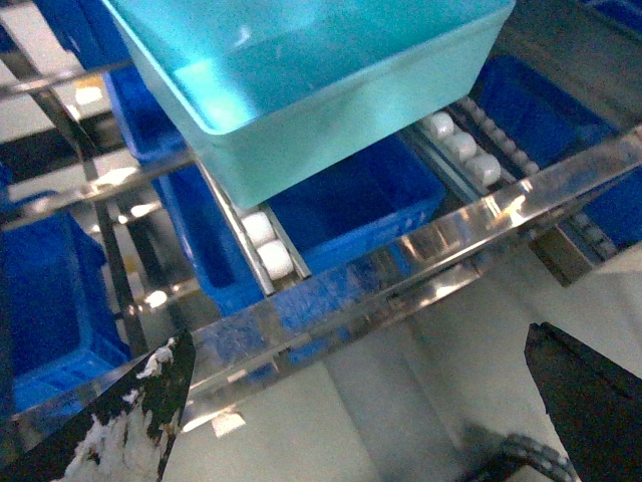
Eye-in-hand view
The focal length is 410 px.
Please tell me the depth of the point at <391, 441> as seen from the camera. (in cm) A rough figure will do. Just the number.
87

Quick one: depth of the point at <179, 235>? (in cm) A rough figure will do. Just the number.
62

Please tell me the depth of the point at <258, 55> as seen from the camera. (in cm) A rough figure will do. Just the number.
47

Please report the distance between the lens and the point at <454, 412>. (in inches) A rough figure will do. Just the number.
36

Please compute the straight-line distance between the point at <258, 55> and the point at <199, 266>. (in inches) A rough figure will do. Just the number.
12

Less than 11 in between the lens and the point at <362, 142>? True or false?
false

